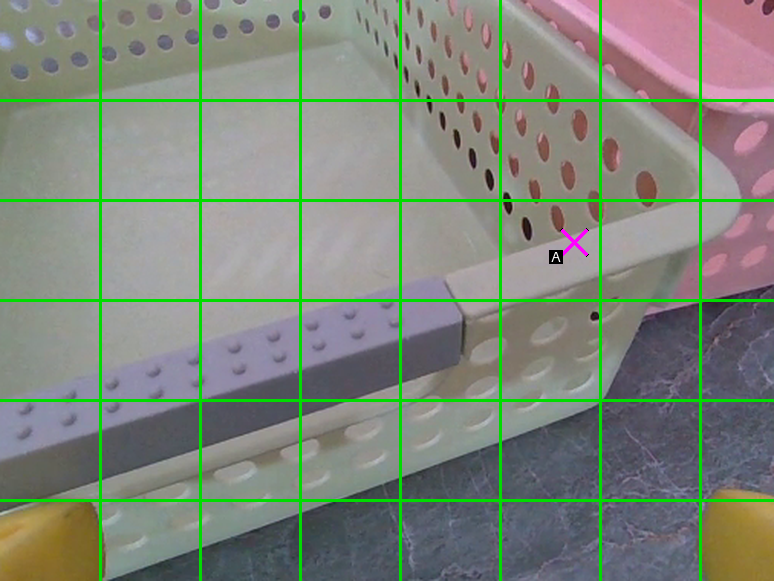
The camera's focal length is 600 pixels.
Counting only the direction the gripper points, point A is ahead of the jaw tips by 33 millimeters.
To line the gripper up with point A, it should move 32 millimeters to the right and 34 millimeters up.
